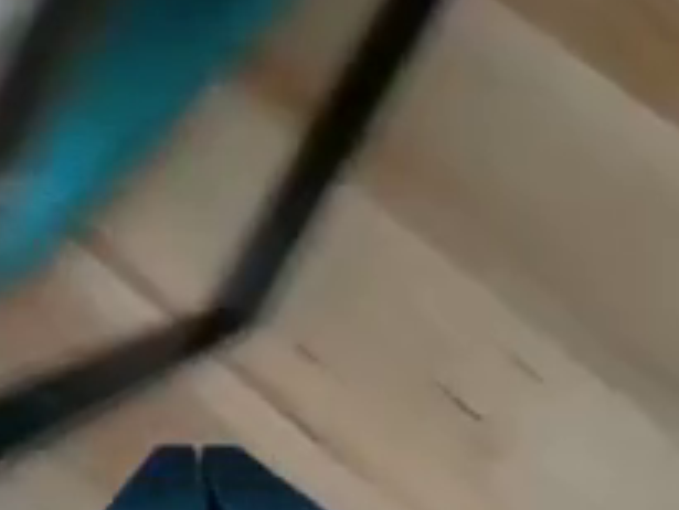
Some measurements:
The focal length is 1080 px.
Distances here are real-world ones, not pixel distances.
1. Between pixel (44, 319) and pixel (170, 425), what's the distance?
Roughly 3.8cm.
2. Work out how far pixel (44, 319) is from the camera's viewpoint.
Roughly 23.9cm.
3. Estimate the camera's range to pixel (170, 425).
Roughly 23.6cm.
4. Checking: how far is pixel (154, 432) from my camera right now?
Roughly 23.6cm.
